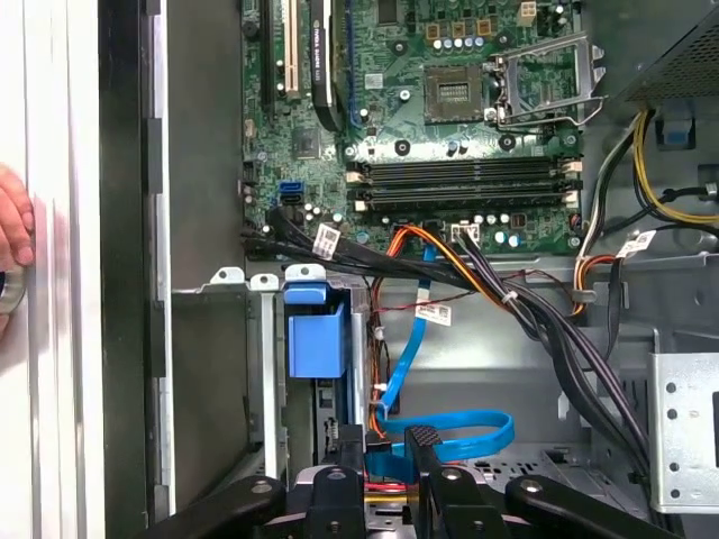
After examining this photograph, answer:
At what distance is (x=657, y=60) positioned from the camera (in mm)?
231

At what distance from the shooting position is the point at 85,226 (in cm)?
37.3

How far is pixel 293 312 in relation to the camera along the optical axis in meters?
0.192

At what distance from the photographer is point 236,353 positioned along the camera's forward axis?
321 mm

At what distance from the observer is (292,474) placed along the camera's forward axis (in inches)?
7.59

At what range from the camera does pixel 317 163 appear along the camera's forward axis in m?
0.333

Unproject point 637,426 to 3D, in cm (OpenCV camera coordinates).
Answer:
(13.0, 7.0, 20.5)

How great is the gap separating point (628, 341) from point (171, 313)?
24.3cm

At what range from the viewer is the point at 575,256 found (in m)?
0.319

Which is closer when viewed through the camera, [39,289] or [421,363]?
[421,363]

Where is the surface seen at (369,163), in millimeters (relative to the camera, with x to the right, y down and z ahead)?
(9, -80, 320)

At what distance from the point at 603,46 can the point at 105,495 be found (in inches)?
14.62

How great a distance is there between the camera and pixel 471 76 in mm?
321

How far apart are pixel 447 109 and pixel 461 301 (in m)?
0.142

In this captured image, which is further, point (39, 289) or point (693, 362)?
point (39, 289)

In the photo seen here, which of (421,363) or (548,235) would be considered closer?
(548,235)

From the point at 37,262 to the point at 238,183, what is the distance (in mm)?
204

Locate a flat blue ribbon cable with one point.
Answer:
(461, 449)
